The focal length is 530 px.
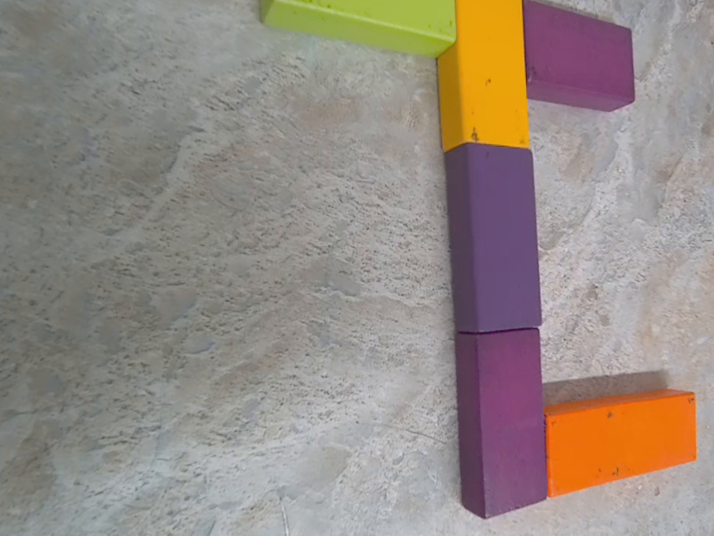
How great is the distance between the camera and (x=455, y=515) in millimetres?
177

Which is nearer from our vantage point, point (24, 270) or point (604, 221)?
point (24, 270)

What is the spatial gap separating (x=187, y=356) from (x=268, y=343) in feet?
0.070

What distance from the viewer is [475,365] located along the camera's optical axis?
0.561 ft

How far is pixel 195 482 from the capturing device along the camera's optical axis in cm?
14.9

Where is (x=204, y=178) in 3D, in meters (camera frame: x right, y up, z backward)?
(-0.040, 0.022, -0.156)

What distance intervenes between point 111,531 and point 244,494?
0.032 m

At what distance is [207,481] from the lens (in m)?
0.150

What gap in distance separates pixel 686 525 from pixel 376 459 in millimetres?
166

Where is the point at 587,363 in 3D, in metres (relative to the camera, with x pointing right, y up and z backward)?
(0.095, -0.037, -0.204)

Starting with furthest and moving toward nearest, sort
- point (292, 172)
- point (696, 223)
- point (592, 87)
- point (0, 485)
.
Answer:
point (696, 223)
point (592, 87)
point (292, 172)
point (0, 485)

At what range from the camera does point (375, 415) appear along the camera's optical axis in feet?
0.554

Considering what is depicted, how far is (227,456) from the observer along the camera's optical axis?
153 mm

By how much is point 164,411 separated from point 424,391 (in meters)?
0.078

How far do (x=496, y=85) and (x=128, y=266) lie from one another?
12.3 centimetres

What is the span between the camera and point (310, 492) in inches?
6.31

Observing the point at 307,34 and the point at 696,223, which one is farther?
the point at 696,223

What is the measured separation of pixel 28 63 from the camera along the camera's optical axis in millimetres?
143

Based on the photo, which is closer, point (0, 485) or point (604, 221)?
point (0, 485)

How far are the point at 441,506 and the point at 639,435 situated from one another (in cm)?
8.6

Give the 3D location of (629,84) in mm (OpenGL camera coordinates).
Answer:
(111, 69, -202)

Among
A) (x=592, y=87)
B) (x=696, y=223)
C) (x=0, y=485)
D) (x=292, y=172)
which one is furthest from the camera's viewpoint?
(x=696, y=223)

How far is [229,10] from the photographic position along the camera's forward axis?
6.35 inches
